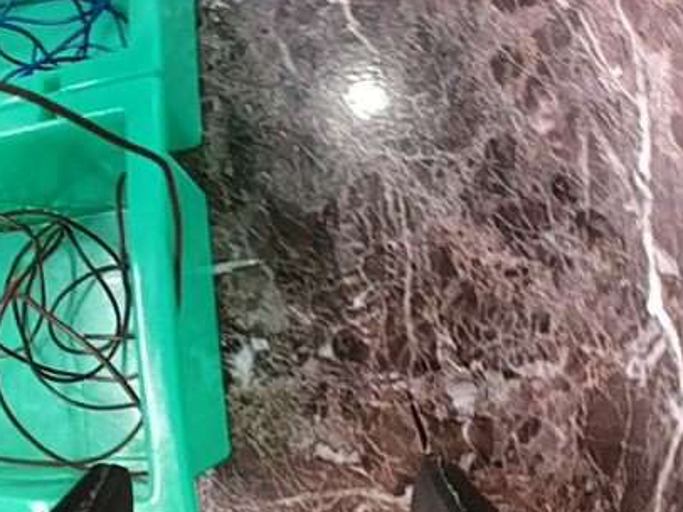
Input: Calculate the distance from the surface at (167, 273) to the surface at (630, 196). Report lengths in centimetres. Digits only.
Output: 17.8
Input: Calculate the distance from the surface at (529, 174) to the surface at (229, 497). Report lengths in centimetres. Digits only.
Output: 16.5
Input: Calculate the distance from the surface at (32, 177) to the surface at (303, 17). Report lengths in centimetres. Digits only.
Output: 13.3
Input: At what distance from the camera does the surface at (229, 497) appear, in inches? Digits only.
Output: 7.8
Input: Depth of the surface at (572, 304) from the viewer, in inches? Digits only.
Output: 8.1
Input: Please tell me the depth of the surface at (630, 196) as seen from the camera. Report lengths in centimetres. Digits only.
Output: 21.2
